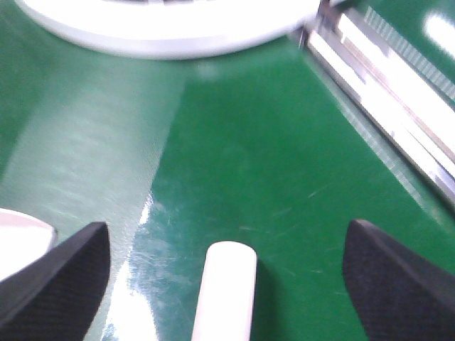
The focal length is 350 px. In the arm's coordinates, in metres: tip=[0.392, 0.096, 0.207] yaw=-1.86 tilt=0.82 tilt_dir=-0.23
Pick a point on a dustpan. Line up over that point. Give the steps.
Dustpan: at (21, 238)
Going straight down, the gripper lands at: (233, 289)
Offset right in the image: about -0.200 m
Offset up in the image: about 0.049 m
Image right, in the arm's axes = (cos(yaw), sin(yaw)) = (cos(-1.86), sin(-1.86)) = (-0.285, -0.958)
Image up, in the arm's axes = (-sin(yaw), cos(yaw)) = (0.958, -0.285)
Move = offset right * image right + offset up * image up = -0.200 * (-0.285, -0.958) + 0.049 * (0.958, -0.285) = (0.104, 0.178) m
Goal = tip + move = (0.392, 0.096) + (0.104, 0.178) = (0.496, 0.274) m
Distance to move = sqrt(0.104^2 + 0.178^2) = 0.206 m
Already lined up (within 0.02 m)? 0.206 >= 0.02, so no
